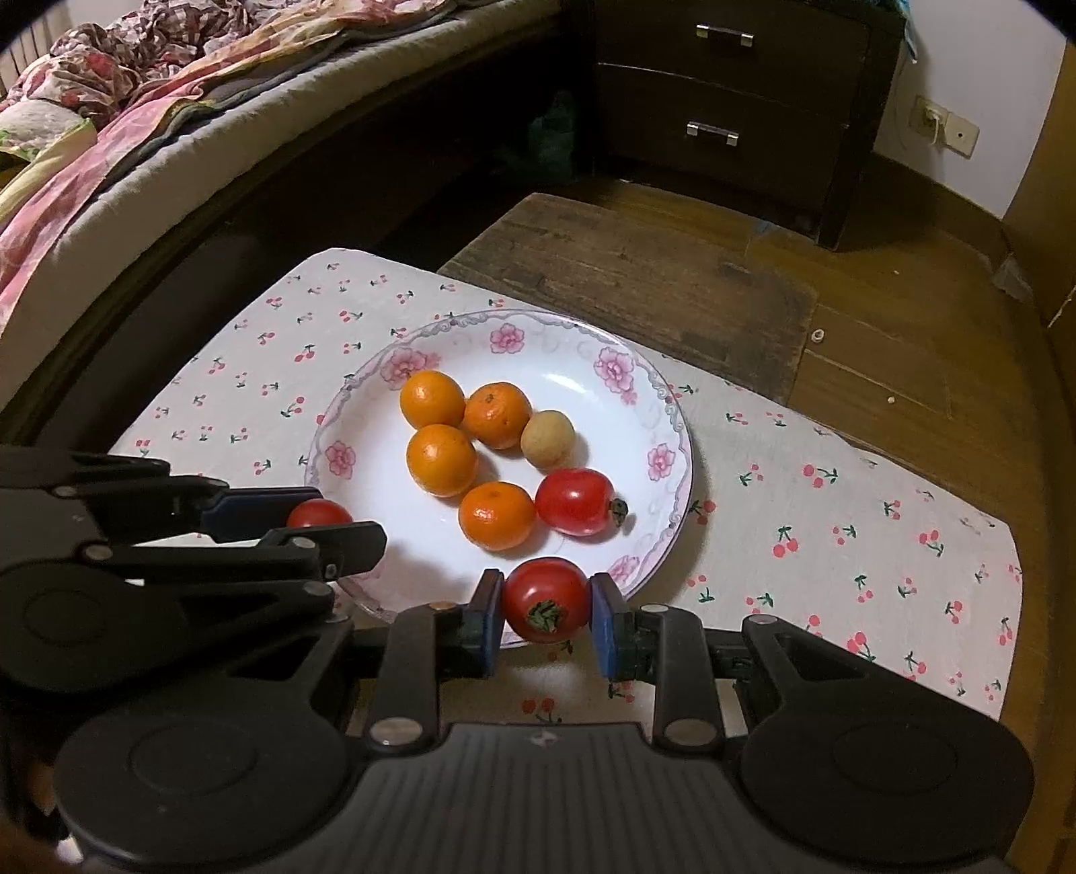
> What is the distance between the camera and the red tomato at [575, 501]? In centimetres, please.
Close to 21.8 centimetres.
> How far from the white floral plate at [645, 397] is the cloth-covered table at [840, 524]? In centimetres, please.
Approximately 12.5 centimetres.
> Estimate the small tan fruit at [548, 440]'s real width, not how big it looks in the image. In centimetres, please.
2.6 centimetres, roughly.
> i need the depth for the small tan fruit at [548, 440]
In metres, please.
The camera is 0.238 metres from the small tan fruit at [548, 440].
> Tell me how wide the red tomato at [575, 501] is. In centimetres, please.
Probably around 4.1 centimetres.
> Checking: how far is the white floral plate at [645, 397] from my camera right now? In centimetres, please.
25.0 centimetres, roughly.
